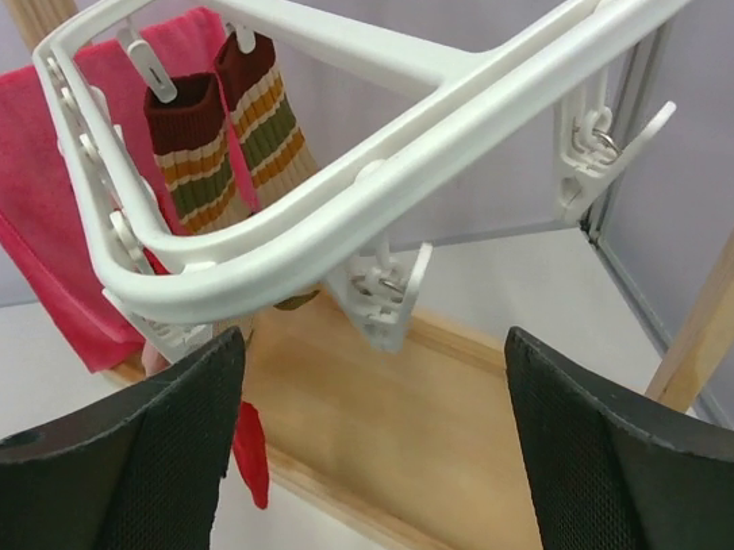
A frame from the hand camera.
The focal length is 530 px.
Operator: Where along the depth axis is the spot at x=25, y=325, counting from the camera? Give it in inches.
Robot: 28.3
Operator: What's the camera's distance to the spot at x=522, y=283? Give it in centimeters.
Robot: 70.8
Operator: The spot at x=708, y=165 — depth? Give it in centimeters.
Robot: 56.6
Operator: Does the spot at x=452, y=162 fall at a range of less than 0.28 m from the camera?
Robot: Yep
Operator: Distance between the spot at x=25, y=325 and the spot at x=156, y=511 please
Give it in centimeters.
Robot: 75.9
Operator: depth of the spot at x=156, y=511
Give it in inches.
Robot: 3.6
